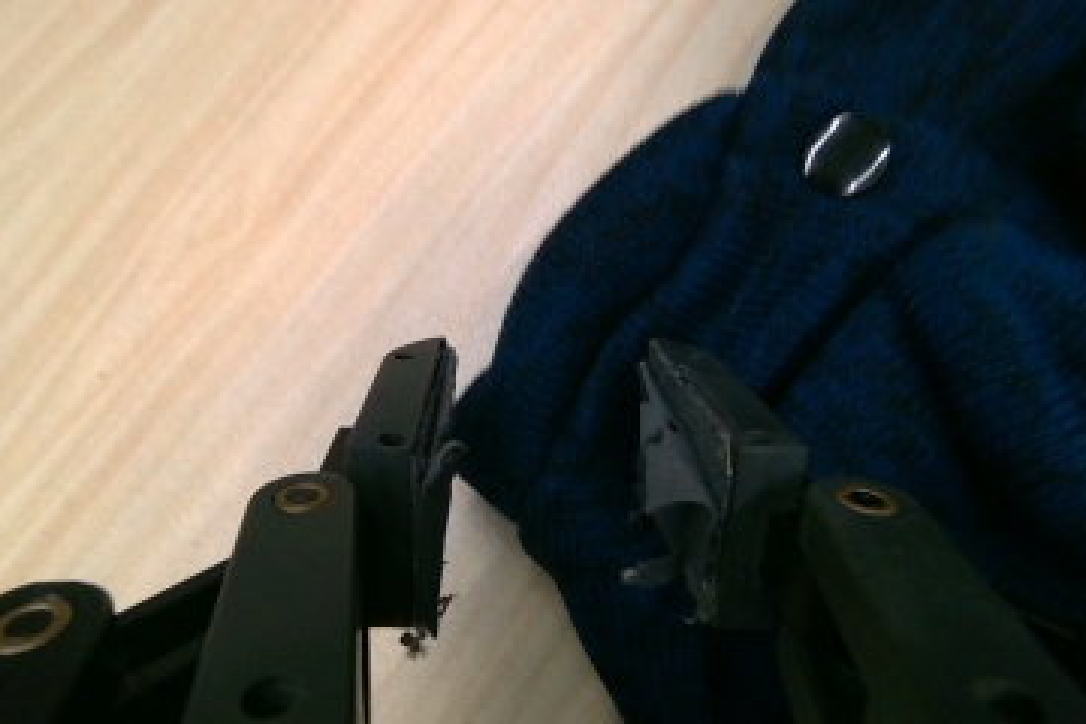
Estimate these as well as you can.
grip width for the shiny button: 12 mm.
camera range to the shiny button: 100 mm.
distance camera to the knit: 94 mm.
distance the knit at pixel [912, 336] to the shiny button at pixel [852, 155]: 29 mm.
